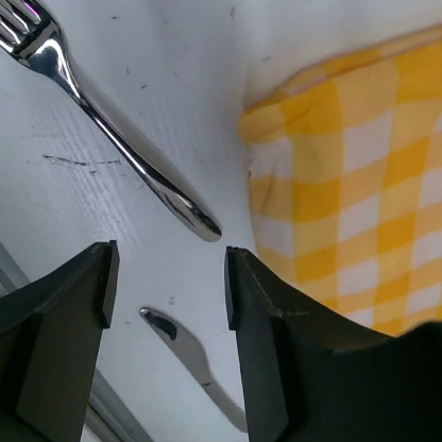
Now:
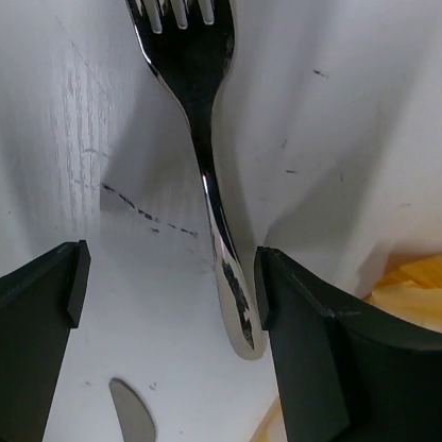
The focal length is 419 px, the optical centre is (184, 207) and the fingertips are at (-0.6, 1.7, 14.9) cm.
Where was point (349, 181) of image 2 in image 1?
[181, 73]
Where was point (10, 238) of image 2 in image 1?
[13, 227]
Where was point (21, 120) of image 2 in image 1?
out of view
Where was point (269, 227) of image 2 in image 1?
[158, 131]
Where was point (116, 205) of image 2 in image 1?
[59, 166]
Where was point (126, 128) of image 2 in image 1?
[34, 111]
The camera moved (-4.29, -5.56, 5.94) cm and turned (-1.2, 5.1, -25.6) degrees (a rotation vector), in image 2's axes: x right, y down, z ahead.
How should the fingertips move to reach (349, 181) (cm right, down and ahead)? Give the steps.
In image 1: (181, 73)
Lens distortion: small
Corrected for the turn = (181, 73) rotated by (1.2, -5.1, 25.6) degrees = (205, 68)
Shift in x = 205 - 349 = -144 px
Pixels from centre = 205 - 184 = 21 px
Depth = (focal length * move right - pixels from centre * move ahead) / shift = (419 * (-4.29) - 21 * 5.94) / (-144) = (-1797.51 - 124.74) / (-144) = -1922.25 / (-144) = 13.3 cm
Right of the camera = (x - centre x) * depth / focal length = (349 - 184) * 13.3 / 419 = 5.2 cm
Down from the camera = (y - centre y) * depth / focal length = (181 - 207) * 13.3 / 419 = -0.8 cm
From the fingertips = (right, down, depth) - fingertips = (5.2, -0.8, 13.3) - (-0.6, 1.7, 14.9) = (5.8, -2.5, -1.6) cm
Between the fingers? no
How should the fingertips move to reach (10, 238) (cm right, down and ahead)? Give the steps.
In image 1: (13, 227)
Lens distortion: small
Corrected for the turn = (13, 227) rotated by (1.2, -5.1, 25.6) degrees = (-21, 132)
Shift in y = 132 - 238 = -106 px
Pixels from centre = 132 - 207 = -75 px
Depth = (focal length * move down - pixels from centre * move ahead) / shift = (419 * (-5.56) - (-75) * 5.94) / (-106) = (-2329.64 - (-445.5)) / (-106) = -1884.14 / (-106) = 17.8 cm
Right of the camera = (x - centre x) * depth / focal length = (10 - 184) * 17.8 / 419 = -7.4 cm
Down from the camera = (y - centre y) * depth / focal length = (238 - 207) * 17.8 / 419 = 1.3 cm
From the fingertips = (right, down, depth) - fingertips = (-7.4, 1.3, 17.8) - (-0.6, 1.7, 14.9) = (-6.8, -0.4, 2.9) cm
Between the fingers? no
